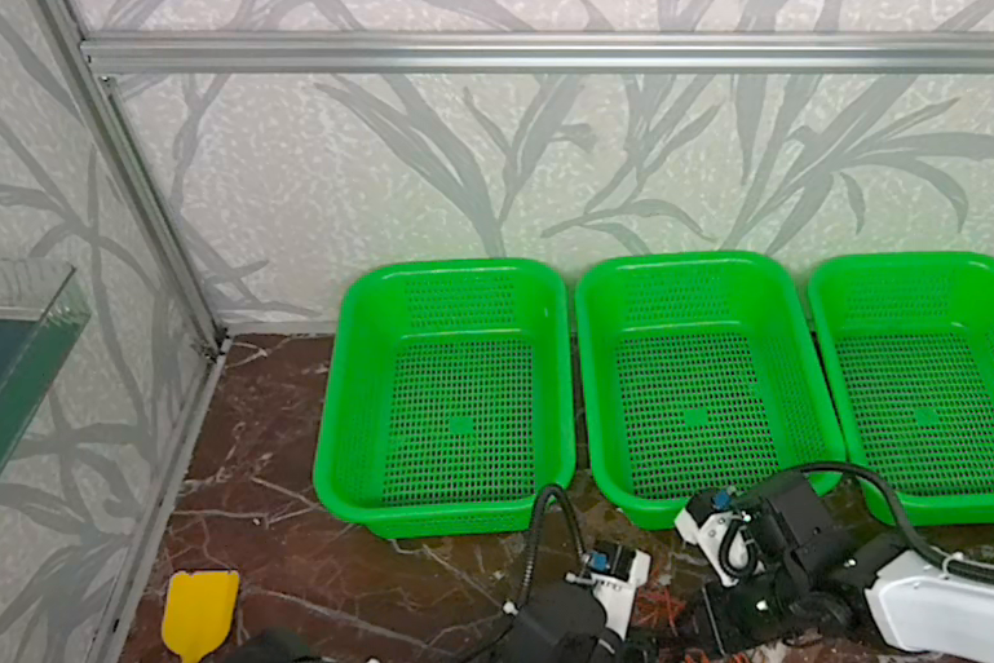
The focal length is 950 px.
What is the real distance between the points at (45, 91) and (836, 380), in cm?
86.4
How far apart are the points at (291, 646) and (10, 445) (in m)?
0.346
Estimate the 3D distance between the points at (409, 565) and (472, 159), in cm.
46.2
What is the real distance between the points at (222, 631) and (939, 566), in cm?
70.1
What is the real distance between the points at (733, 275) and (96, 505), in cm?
77.5
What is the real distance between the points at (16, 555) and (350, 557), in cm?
31.0
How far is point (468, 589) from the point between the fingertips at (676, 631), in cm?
22.9
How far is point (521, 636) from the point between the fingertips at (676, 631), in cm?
24.5
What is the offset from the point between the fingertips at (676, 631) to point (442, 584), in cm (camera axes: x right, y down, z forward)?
-24.2, -3.0, 8.4
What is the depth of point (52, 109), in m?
0.949
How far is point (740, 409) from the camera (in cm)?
114.7
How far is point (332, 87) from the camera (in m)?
1.012
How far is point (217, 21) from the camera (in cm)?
95.7
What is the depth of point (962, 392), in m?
1.170
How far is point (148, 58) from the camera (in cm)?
95.5
